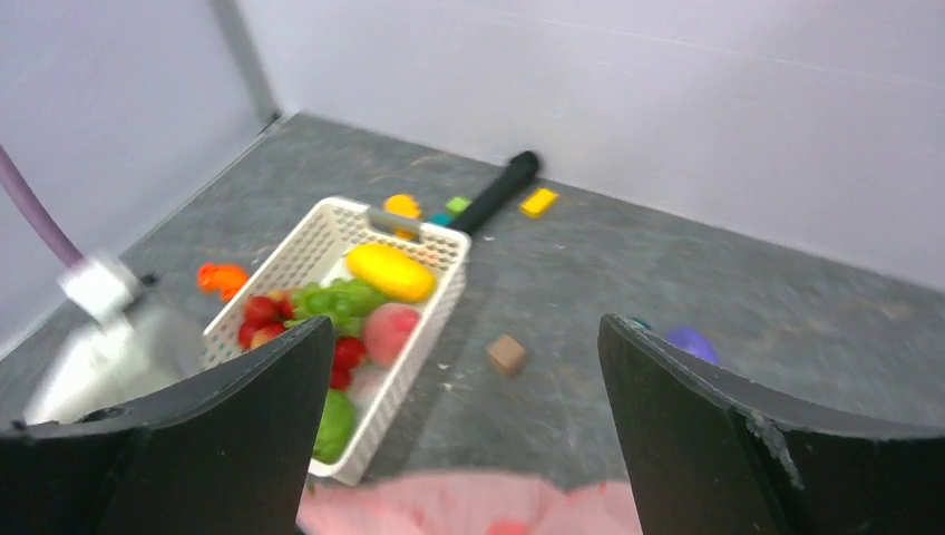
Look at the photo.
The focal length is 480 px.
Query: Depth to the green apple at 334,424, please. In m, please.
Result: The camera is 0.45 m from the green apple at 334,424.
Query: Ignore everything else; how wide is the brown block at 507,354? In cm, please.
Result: I'd put it at 4 cm.
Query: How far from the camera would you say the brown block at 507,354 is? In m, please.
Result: It's 0.52 m away.
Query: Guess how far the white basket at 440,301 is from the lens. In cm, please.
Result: Approximately 52 cm.
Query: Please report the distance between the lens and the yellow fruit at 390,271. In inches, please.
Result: It's about 23 in away.
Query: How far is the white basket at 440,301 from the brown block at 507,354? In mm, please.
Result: approx 93 mm
